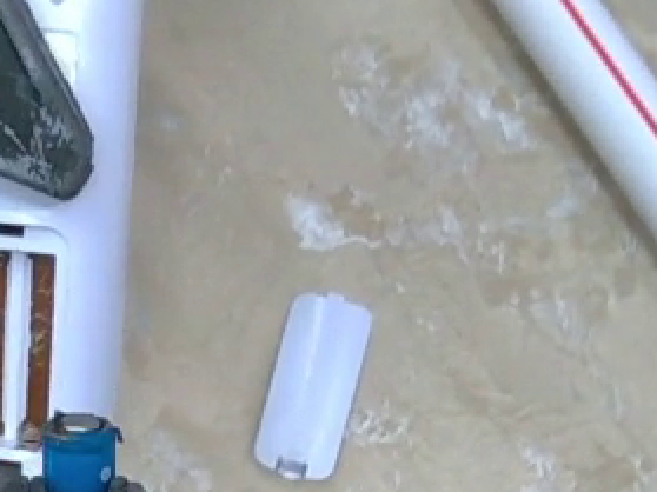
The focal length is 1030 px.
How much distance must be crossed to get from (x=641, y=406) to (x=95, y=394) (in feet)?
0.659

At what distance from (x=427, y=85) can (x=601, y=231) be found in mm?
74

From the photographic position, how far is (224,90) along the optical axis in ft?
1.193

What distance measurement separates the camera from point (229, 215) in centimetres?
35.9

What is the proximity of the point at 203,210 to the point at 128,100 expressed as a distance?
0.150 meters

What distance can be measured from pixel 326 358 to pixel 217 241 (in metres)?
0.055

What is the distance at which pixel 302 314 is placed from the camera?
35.2 centimetres

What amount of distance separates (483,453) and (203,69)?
161 mm

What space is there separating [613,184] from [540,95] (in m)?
0.037

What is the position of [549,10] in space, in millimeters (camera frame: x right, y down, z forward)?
(64, -71, 340)

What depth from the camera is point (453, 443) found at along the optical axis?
351 millimetres

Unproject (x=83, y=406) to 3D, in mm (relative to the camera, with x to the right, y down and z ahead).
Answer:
(-53, 35, 215)

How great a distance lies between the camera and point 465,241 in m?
0.358

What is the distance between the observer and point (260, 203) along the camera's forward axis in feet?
1.180

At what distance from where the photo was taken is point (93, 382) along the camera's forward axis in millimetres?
215

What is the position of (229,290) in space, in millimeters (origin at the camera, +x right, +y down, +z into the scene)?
(-35, 16, 356)

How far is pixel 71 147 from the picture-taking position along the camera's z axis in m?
0.195

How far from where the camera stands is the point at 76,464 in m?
0.130
